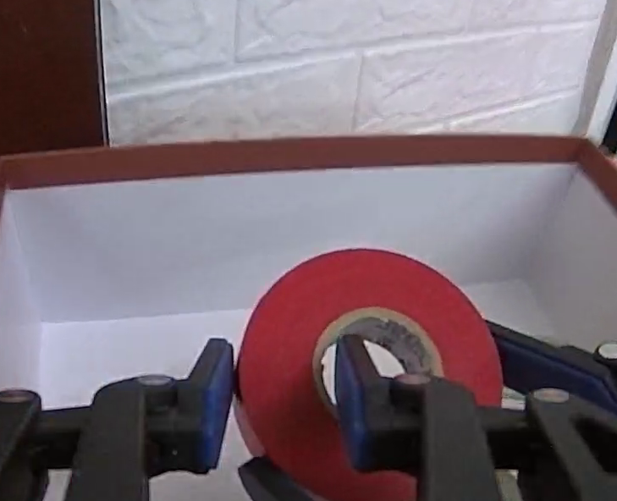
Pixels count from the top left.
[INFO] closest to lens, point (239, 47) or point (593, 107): point (239, 47)
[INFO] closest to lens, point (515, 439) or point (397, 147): point (515, 439)
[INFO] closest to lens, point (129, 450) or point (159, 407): point (129, 450)
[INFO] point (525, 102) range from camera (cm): 54.9
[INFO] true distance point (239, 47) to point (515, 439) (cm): 31.2
